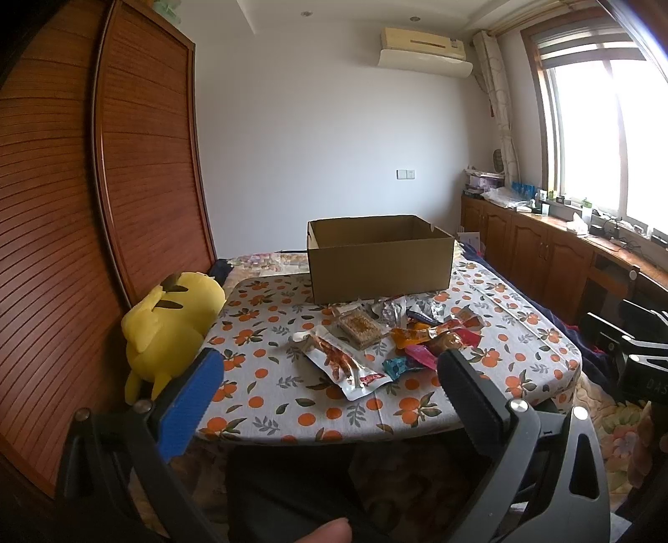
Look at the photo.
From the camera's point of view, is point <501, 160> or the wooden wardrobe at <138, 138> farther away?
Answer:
Point <501, 160>
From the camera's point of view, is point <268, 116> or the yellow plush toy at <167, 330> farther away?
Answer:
Point <268, 116>
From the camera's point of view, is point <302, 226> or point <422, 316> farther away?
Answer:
Point <302, 226>
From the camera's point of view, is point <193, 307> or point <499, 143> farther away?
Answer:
Point <499, 143>
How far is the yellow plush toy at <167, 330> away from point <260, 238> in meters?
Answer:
1.78 metres
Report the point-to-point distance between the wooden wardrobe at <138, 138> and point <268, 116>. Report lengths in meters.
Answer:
1.47 metres
